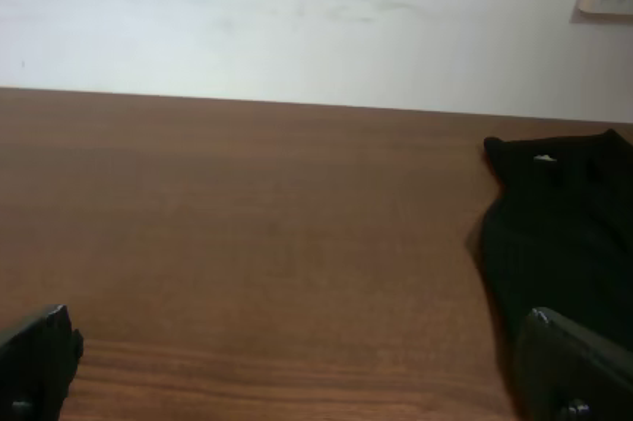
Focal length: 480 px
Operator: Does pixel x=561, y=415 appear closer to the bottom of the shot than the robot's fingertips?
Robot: yes
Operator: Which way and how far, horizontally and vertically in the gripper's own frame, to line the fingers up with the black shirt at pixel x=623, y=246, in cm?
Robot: right 26.7 centimetres and down 15.6 centimetres
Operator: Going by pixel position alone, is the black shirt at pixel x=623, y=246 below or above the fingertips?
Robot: above
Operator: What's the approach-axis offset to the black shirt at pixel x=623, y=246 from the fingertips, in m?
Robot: approximately 0.251 metres
